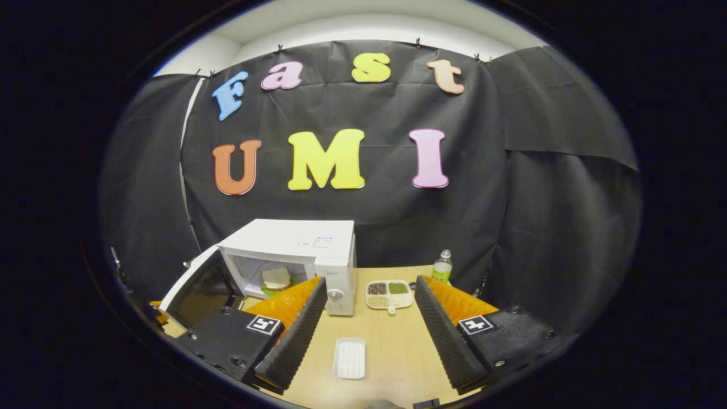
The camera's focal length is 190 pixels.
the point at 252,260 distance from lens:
54cm
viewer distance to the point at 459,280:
88cm
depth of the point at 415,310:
46cm
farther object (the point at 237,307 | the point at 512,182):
The point at 512,182
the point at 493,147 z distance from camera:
70cm
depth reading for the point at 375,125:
74cm
